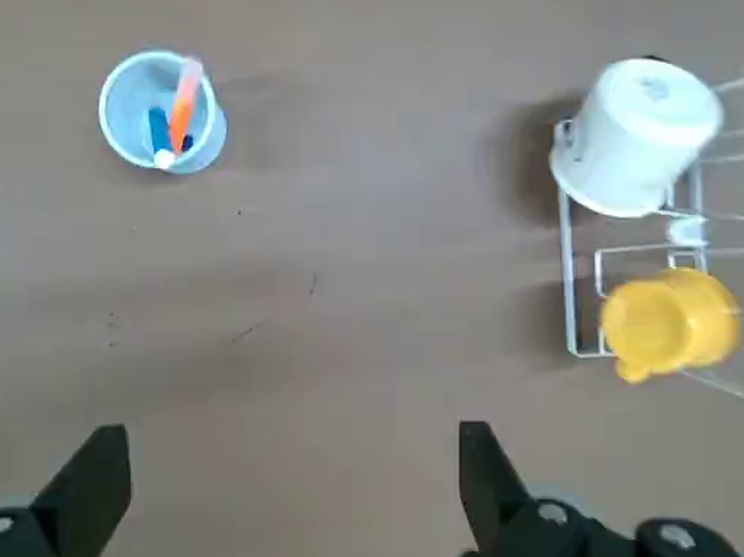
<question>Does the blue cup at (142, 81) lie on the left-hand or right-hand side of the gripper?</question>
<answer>left</answer>
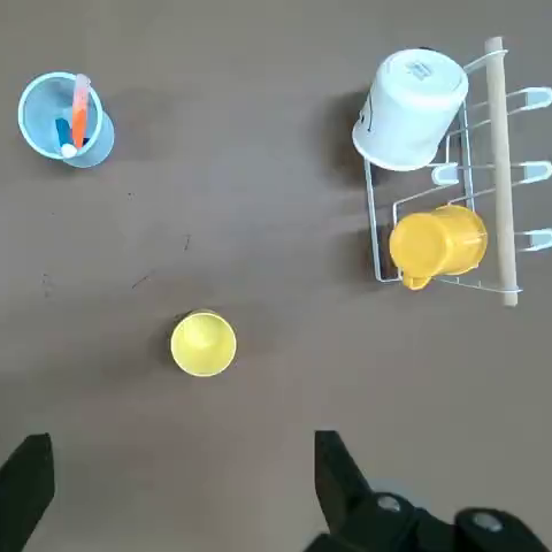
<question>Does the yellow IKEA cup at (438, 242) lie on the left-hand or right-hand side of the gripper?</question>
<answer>right</answer>
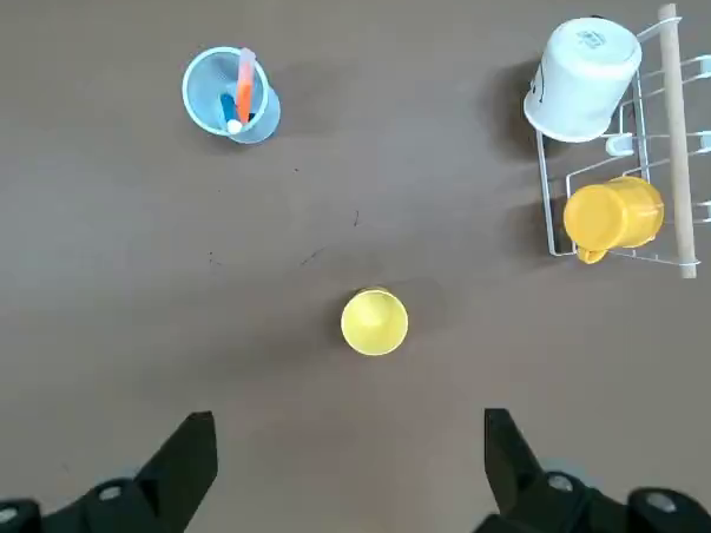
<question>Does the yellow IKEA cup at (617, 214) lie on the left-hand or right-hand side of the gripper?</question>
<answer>right</answer>
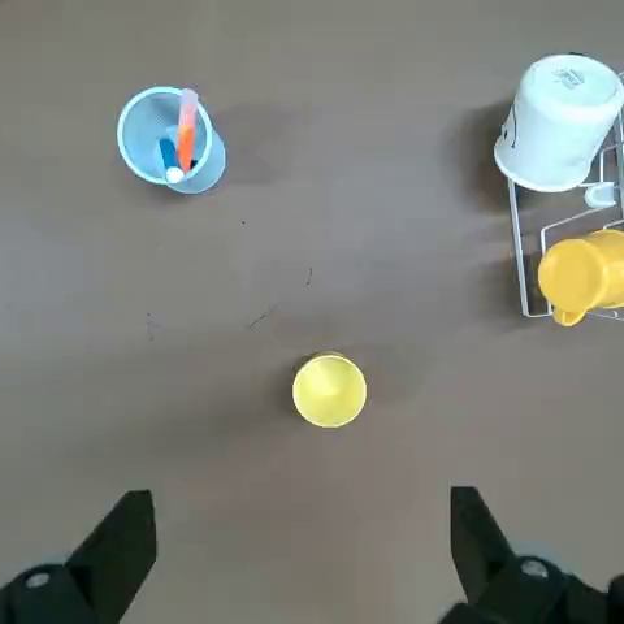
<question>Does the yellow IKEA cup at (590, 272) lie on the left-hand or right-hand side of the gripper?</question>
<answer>right</answer>
